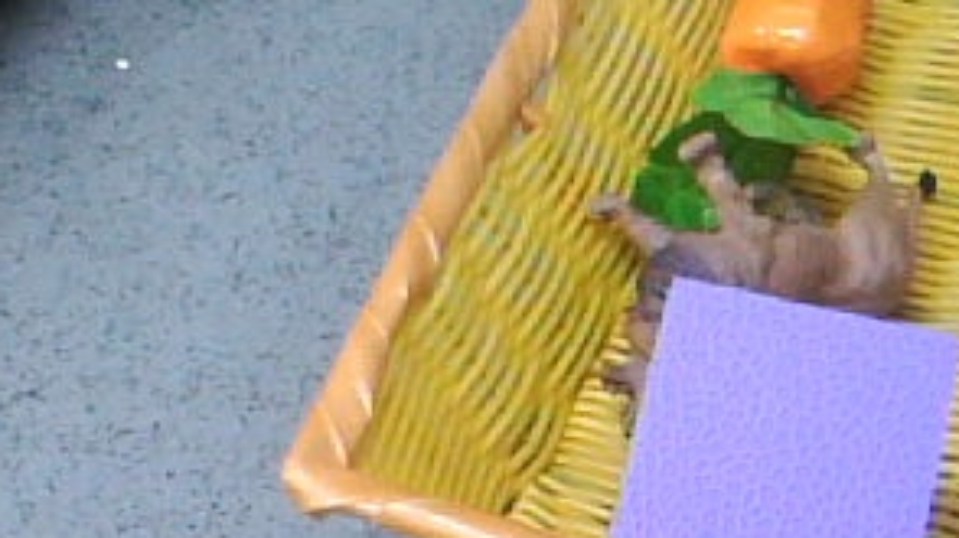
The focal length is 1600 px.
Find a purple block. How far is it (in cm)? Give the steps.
Position in the image: (791, 425)
Opposite edges: (639, 409), (938, 477)
Span in the image = sqrt((938 - 639)^2 + (477 - 409)^2) = 307 px
True span ≈ 6.0 cm
Depth = focal length * true span / span in the image = 1600 * 6.0 / 307 = 31.3 cm
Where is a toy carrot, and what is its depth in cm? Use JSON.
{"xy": [797, 17], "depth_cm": 45.8}
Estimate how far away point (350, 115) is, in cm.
51.3
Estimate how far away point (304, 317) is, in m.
0.457
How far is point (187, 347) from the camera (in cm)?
45.2
